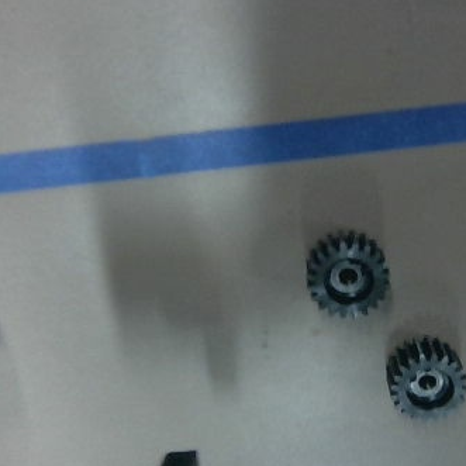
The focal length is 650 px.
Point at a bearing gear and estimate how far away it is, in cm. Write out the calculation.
Position in the image: (348, 280)
Edge pixels: (348, 233), (348, 316)
Apparent span = 316 - 233 = 83 px
Real span ≈ 2.2 cm
Depth = focal length * real span / apparent span = 650 * 2.2 / 83 = 17.2 cm
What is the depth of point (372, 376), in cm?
18.8
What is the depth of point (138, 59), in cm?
15.8
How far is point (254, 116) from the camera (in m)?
0.163
